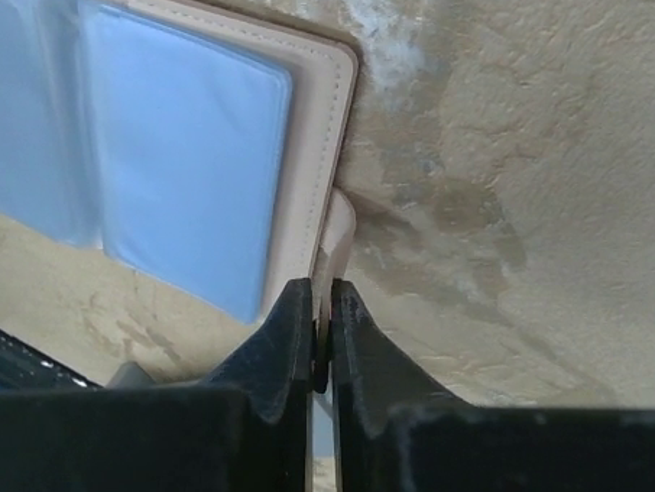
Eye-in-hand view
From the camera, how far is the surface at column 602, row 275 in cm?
about 14.6 centimeters

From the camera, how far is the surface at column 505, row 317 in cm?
about 16.7 centimeters

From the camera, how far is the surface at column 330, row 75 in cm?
about 13.5 centimeters

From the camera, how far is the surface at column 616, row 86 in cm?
about 11.5 centimeters

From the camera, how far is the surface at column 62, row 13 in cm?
about 14.8 centimeters

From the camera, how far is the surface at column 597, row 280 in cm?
about 14.7 centimeters

